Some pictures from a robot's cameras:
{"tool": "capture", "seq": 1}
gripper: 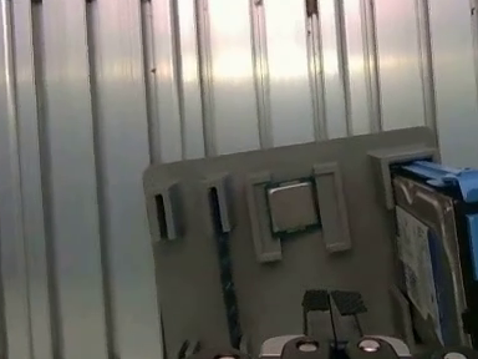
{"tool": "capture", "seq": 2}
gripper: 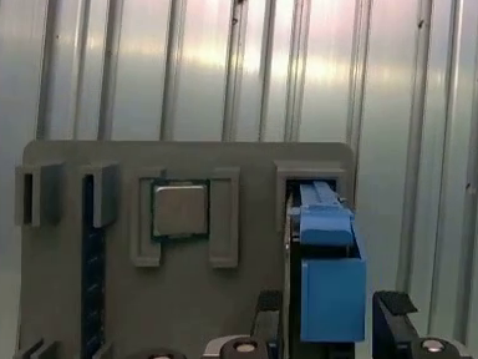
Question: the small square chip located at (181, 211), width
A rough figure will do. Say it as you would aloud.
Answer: thirty-two millimetres

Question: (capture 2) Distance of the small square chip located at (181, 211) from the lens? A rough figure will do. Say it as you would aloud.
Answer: two hundred ninety-nine millimetres

